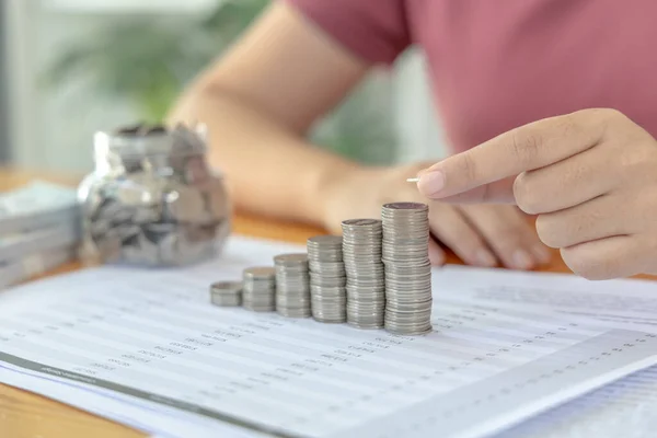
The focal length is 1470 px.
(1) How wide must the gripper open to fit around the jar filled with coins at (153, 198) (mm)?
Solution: 90mm
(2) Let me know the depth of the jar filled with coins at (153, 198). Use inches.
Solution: 33.4in
